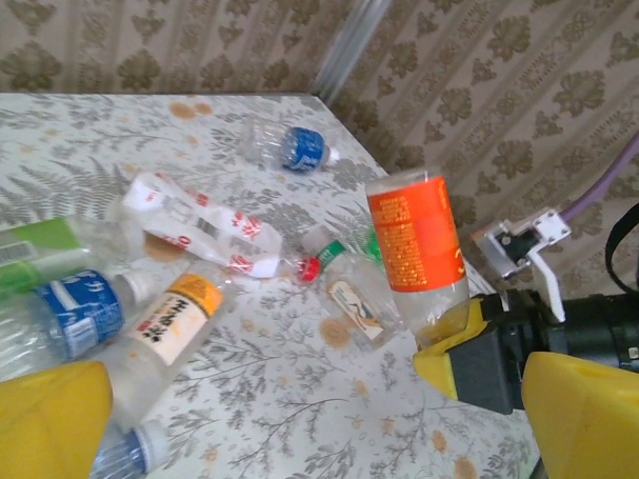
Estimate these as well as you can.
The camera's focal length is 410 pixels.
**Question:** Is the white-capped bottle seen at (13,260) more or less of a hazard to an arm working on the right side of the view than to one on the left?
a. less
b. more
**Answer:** a.

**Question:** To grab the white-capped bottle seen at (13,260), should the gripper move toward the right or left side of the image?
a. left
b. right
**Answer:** a.

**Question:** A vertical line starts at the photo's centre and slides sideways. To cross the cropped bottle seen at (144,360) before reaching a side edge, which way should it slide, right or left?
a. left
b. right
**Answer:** a.

